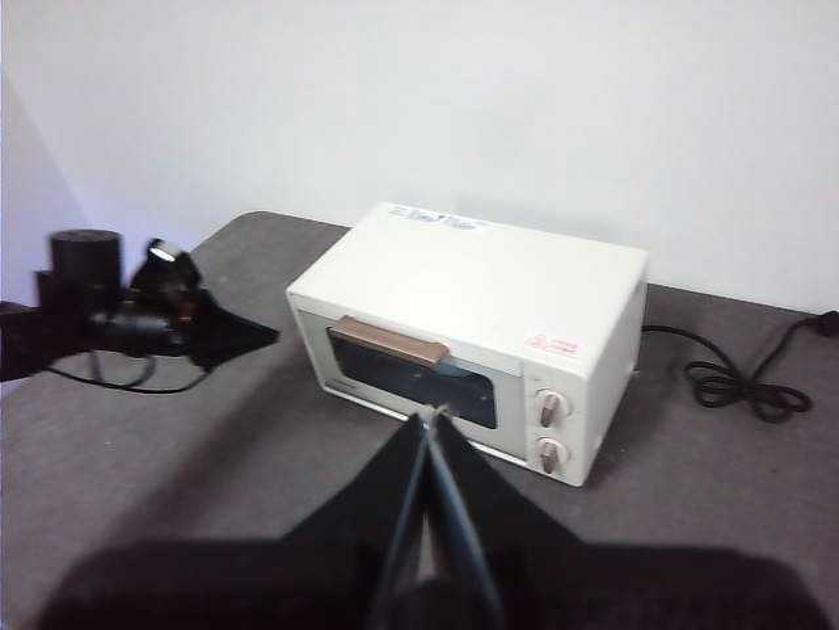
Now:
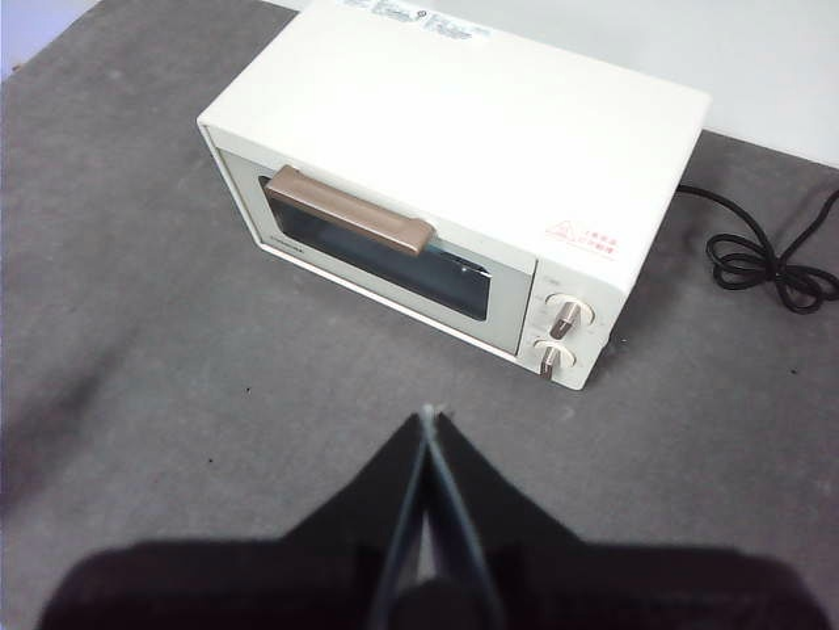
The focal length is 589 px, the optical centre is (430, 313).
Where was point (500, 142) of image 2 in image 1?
[493, 289]
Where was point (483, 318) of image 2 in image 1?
[495, 425]
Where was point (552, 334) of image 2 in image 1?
[541, 422]
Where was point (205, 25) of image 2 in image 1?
[290, 243]
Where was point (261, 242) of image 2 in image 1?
[325, 385]
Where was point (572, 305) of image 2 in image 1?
[552, 396]
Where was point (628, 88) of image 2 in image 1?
[585, 251]
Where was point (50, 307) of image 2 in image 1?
[160, 444]
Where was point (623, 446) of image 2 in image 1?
[626, 537]
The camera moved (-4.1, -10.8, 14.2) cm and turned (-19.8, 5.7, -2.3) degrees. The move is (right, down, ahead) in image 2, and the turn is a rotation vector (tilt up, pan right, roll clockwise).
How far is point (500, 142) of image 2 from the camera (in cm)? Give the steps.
In image 1: (493, 289)
Lens distortion: small
Without the rotation = (493, 289) rotated by (19.8, -5.7, 2.3) degrees = (441, 76)
Parallax in y = 76 - 142 = -66 px
Pixels from centre = 76 - 313 = -237 px
Depth = (focal length * move down - pixels from centre * move ahead) / parallax = (589 * (-10.8) - (-237) * 14.2) / (-66) = (-6361.2 - (-3365.4)) / (-66) = -2995.8 / (-66) = 45.4 cm
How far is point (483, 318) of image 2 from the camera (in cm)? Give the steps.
In image 1: (495, 425)
Lens distortion: small
Without the rotation = (495, 425) rotated by (19.8, -5.7, 2.3) degrees = (435, 221)
Parallax in y = 221 - 318 = -97 px
Pixels from centre = 221 - 313 = -92 px
Depth = (focal length * move down - pixels from centre * move ahead) / parallax = (589 * (-10.8) - (-92) * 14.2) / (-97) = (-6361.2 - (-1306.4)) / (-97) = -5054.8 / (-97) = 52.1 cm
